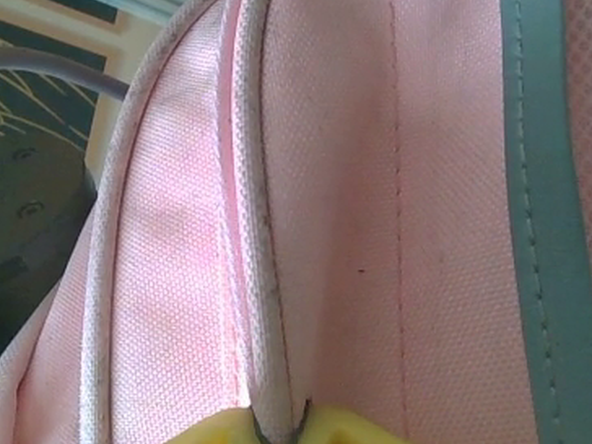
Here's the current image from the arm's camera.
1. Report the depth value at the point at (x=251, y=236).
About 9.3 cm.
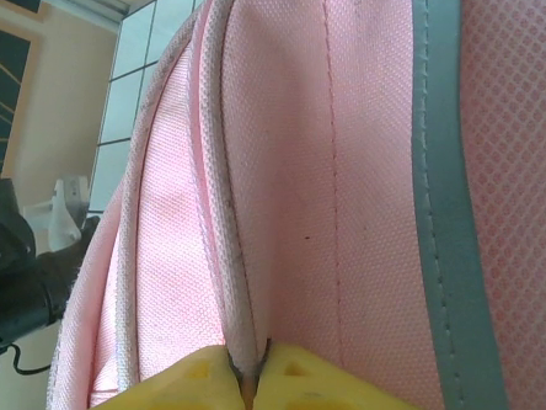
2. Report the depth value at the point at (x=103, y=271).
About 13.0 cm.
